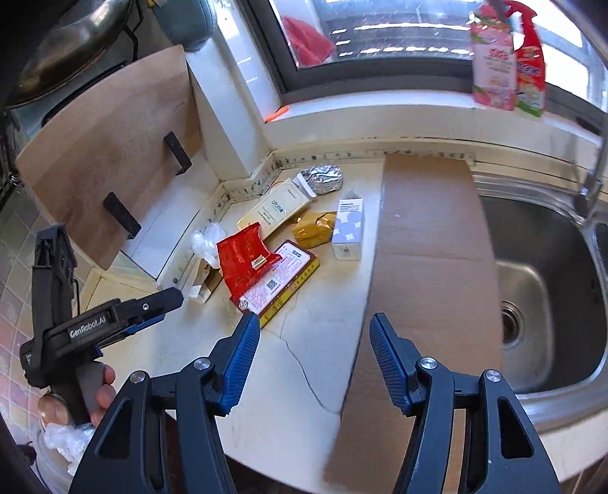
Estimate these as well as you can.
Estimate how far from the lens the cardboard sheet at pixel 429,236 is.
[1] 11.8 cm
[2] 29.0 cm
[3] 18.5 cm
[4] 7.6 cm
2
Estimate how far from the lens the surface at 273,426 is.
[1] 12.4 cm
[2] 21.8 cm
2
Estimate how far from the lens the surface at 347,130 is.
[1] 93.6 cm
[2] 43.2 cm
2
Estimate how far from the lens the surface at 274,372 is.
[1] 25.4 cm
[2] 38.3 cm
1
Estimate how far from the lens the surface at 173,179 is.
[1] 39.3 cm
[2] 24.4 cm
1
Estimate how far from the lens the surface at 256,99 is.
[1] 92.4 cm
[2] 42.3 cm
2
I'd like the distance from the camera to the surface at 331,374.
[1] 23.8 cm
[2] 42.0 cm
1
